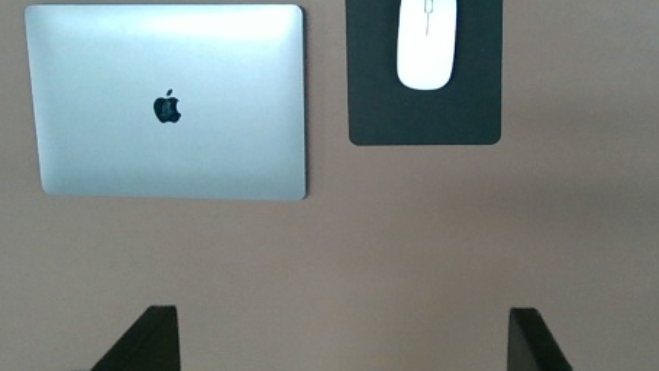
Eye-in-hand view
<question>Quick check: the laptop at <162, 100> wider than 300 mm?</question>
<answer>Nope</answer>
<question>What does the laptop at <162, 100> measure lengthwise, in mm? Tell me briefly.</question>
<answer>I'd say 303 mm.</answer>
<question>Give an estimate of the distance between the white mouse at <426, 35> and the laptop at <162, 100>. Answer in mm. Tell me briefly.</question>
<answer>292 mm</answer>
